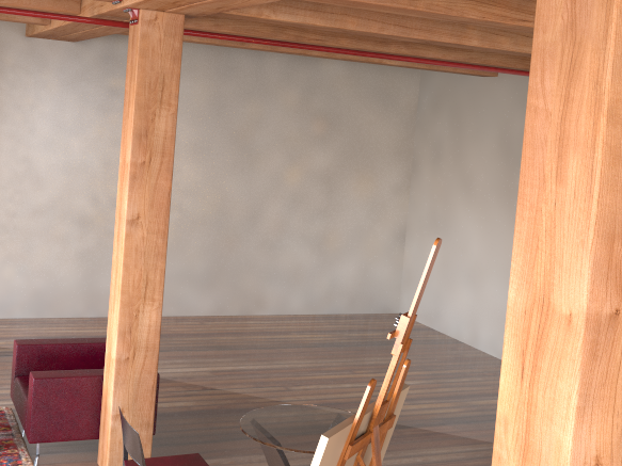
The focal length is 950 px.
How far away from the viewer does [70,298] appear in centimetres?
1079

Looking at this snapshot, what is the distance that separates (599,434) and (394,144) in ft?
33.2

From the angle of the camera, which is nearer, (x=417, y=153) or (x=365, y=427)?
(x=365, y=427)

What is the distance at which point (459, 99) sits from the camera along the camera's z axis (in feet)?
37.2

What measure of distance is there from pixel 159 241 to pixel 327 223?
5.82 meters

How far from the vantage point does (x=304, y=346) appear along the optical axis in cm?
1039

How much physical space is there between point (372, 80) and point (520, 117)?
2.36 metres

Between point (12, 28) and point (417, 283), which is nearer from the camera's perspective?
point (12, 28)

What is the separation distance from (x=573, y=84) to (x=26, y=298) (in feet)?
30.5

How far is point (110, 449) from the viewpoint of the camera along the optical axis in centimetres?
634

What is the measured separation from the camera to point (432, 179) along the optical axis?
38.9 ft

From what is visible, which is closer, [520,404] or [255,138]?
[520,404]

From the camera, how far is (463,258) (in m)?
11.2

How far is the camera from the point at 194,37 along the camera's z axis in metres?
9.13

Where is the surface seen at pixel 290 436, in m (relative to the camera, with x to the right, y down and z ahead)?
(-0.10, 0.99, 4.71)

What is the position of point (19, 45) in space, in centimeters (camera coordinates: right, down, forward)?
(-313, -202, 1015)

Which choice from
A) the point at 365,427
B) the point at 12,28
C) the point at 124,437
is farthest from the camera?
the point at 12,28

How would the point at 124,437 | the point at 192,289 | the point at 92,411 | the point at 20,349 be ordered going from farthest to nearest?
the point at 192,289 > the point at 20,349 > the point at 92,411 > the point at 124,437

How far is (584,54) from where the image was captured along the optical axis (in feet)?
7.01

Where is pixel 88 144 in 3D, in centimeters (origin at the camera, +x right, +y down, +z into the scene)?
(-249, -100, 1060)

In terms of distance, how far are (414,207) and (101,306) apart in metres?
4.13

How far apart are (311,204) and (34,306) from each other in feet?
11.4

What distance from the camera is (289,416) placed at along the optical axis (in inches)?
198
